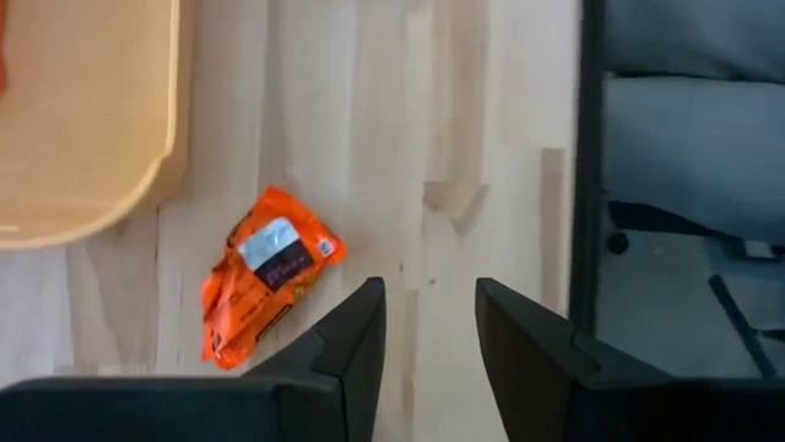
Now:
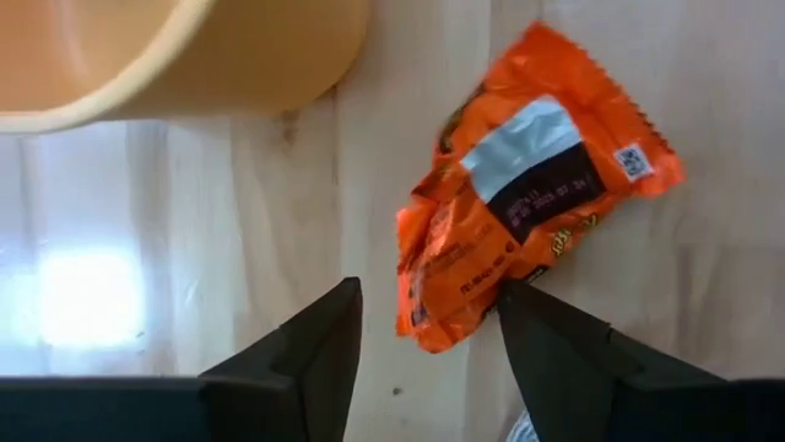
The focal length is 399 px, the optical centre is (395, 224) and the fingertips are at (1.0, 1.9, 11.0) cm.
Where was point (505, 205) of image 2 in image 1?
[265, 273]
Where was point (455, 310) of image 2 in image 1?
[239, 335]
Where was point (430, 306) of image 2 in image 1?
[223, 333]
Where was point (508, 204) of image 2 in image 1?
[266, 272]
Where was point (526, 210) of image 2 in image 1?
[277, 275]
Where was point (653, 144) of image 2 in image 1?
[333, 239]
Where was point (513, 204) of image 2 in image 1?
[269, 272]
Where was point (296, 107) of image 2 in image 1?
[131, 217]
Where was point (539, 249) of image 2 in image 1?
[286, 296]
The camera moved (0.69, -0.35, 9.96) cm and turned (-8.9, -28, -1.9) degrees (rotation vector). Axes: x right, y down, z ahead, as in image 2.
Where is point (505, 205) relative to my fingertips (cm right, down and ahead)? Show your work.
Same point in image 1: (265, 273)
Lens distortion: small
Without the rotation = (265, 273) rotated by (8.9, 28, 1.9) degrees = (465, 208)
Shift in x = 465 - 505 = -40 px
Pixels from centre = 465 - 395 = 70 px
Depth = (focal length · move right - pixels from centre · move ahead) / shift = (399 · 0.69 - 70 · 9.96) / (-40) = (275.31 - 697.2) / (-40) = -421.89 / (-40) = 10.5 cm
Right of the camera = (x - centre x) · depth / focal length = (505 - 395) · 10.5 / 399 = 2.9 cm
Down from the camera = (y - centre y) · depth / focal length = (205 - 224) · 10.5 / 399 = -0.5 cm
Offset = (right, down, depth) - fingertips = (2.9, -0.5, 10.5) - (1.0, 1.9, 11.0) = (1.9, -2.4, -0.5) cm
Between the fingers? no
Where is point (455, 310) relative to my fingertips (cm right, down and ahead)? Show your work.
Same point in image 1: (239, 335)
Lens distortion: small
Without the rotation = (239, 335) rotated by (8.9, 28, 1.9) degrees = (441, 263)
Shift in y = 263 - 310 = -47 px
Pixels from centre = 263 - 224 = 39 px
Depth = (focal length · move down - pixels from centre · move ahead) / shift = (399 · (-0.35) - 39 · 9.96) / (-47) = (-139.65 - 388.44) / (-47) = -528.09 / (-47) = 11.2 cm
Right of the camera = (x - centre x) · depth / focal length = (455 - 395) · 11.2 / 399 = 1.7 cm
Down from the camera = (y - centre y) · depth / focal length = (310 - 224) · 11.2 / 399 = 2.4 cm
Offset = (right, down, depth) - fingertips = (1.7, 2.4, 11.2) - (1.0, 1.9, 11.0) = (0.7, 0.5, 0.2) cm
Between the fingers? yes
